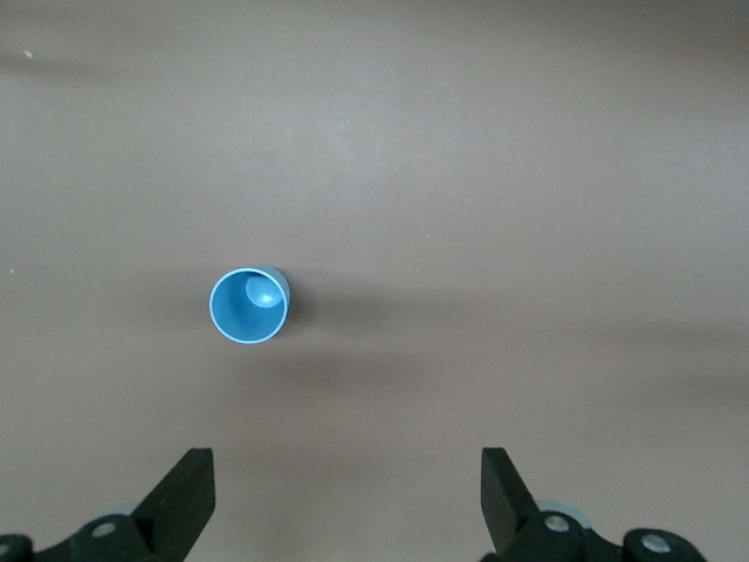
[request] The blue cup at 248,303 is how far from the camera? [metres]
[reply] Around 0.545 m.
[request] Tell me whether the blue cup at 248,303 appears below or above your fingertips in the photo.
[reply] Above.
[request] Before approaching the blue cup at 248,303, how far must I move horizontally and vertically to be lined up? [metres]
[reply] Left: 0.146 m; up: 0.007 m.
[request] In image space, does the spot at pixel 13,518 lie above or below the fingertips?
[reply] Below.
